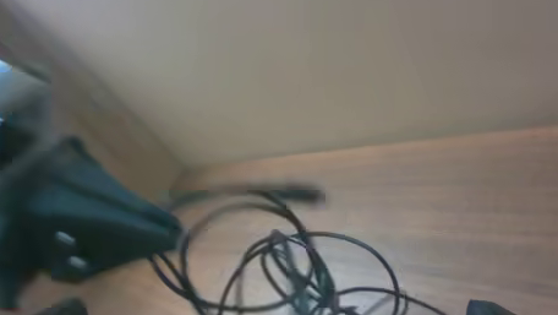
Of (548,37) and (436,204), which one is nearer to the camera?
(548,37)

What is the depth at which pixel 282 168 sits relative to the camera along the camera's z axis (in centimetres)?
82.0

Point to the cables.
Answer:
(294, 284)

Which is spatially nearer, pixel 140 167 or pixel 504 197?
pixel 504 197

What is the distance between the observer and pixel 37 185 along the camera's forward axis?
22.3cm

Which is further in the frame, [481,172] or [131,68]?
[131,68]

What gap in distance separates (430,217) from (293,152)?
1.259 feet

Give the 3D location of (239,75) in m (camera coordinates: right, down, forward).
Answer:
(-0.073, -0.150, 0.738)

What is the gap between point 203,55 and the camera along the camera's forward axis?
0.745 metres

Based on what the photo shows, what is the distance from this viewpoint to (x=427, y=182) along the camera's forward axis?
545 millimetres

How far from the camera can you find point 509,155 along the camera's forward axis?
1.616ft

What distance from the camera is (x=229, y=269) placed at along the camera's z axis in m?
0.679

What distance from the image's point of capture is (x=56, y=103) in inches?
37.92

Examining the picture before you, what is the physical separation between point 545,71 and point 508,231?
194 mm

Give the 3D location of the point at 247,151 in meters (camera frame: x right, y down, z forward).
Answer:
(-0.072, -0.013, 0.923)

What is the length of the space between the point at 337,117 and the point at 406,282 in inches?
12.75

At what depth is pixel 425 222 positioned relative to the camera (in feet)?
1.636

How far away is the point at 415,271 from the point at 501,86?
0.843 feet
